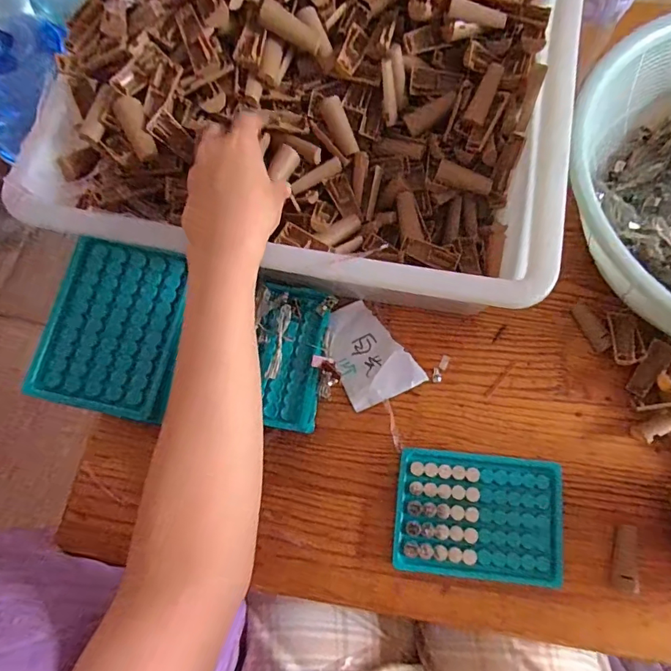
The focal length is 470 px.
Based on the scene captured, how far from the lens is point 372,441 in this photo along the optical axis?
404 millimetres

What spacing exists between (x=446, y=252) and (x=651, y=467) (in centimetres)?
24.9

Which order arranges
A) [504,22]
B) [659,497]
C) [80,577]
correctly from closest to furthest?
[80,577], [659,497], [504,22]

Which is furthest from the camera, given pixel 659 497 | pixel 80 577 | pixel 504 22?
pixel 504 22

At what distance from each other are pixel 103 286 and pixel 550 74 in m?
0.385

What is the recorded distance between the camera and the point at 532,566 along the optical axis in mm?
345

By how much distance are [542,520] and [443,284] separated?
20.8 centimetres

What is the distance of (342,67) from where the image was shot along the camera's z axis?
0.392 m

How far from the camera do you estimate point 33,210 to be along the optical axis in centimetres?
37.1

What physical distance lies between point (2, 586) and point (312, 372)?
0.246 m

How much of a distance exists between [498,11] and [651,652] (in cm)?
52.3

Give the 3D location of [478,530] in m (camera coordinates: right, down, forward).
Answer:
(0.115, 0.156, 0.358)

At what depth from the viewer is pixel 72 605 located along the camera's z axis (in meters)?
0.275

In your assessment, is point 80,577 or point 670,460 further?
point 670,460

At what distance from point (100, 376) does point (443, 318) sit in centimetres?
28.7

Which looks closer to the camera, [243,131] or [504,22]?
[243,131]

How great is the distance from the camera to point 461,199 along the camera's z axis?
16.64 inches

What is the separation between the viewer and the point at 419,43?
402mm

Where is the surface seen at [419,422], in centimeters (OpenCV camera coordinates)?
(7.6, 7.8, 40.5)

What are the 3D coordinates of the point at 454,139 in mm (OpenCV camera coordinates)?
(106, -172, 408)

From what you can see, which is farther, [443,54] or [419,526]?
[443,54]

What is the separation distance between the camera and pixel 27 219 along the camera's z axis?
0.371 metres

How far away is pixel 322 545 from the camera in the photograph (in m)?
0.379
